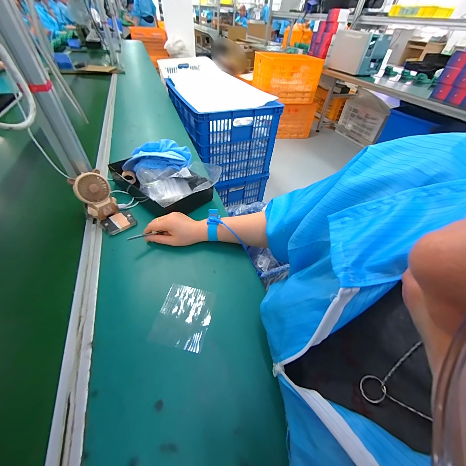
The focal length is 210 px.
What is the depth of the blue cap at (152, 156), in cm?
58.2
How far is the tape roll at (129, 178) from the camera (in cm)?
59.4
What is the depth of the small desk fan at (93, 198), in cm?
48.3
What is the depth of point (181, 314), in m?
0.37
